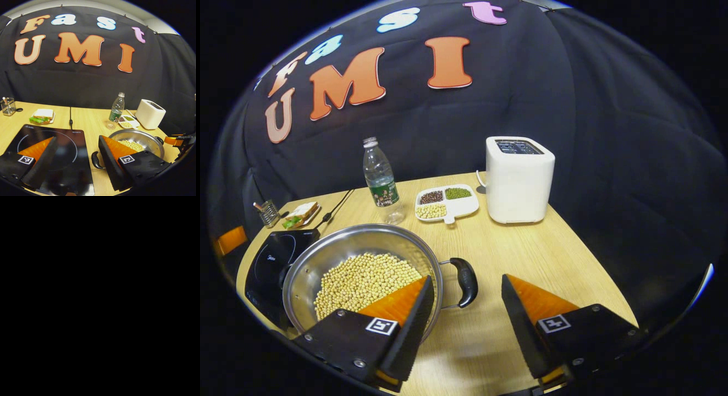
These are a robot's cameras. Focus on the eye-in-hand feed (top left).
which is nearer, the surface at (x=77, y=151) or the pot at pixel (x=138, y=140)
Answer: the surface at (x=77, y=151)
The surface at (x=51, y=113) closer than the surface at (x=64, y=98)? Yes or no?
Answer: yes
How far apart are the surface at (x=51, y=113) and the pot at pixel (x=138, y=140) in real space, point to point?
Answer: 20.4 in
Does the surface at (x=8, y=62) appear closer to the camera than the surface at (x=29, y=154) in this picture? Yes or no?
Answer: no
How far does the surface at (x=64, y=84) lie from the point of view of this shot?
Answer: 25.2 in
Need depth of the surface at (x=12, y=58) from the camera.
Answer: 16.3 in
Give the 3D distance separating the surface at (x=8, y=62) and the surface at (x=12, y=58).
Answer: 2.3 in
